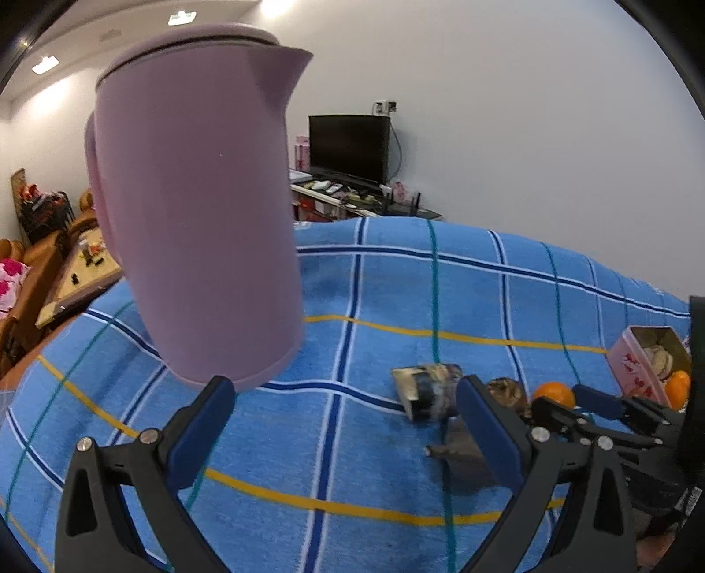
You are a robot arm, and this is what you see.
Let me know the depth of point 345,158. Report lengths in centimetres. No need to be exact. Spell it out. One hundred sixty-five centimetres.
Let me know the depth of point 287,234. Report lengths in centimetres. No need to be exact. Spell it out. Seventeen centimetres.
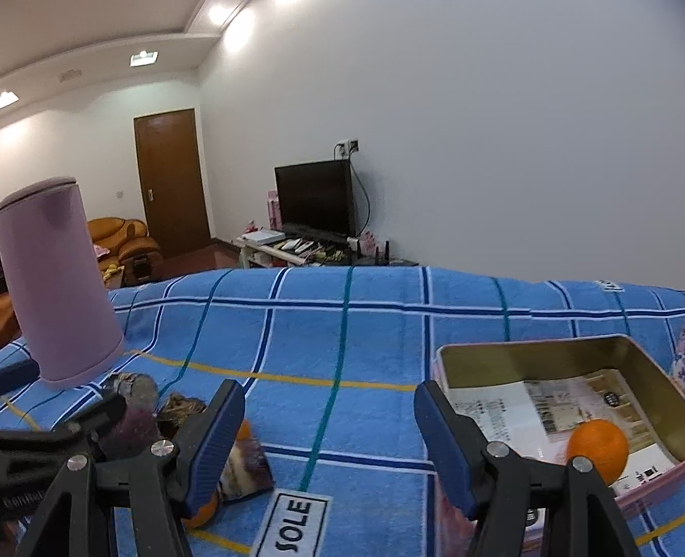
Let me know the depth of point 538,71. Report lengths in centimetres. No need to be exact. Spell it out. Eighty-three centimetres.
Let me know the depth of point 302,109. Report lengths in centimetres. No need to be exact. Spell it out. One hundred ninety-seven centimetres.
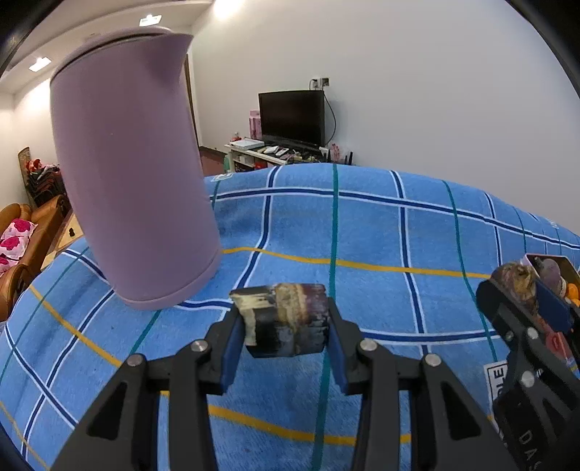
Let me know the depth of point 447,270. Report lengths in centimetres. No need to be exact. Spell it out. Nineteen centimetres.
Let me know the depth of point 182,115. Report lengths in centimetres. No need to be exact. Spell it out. Thirteen centimetres.
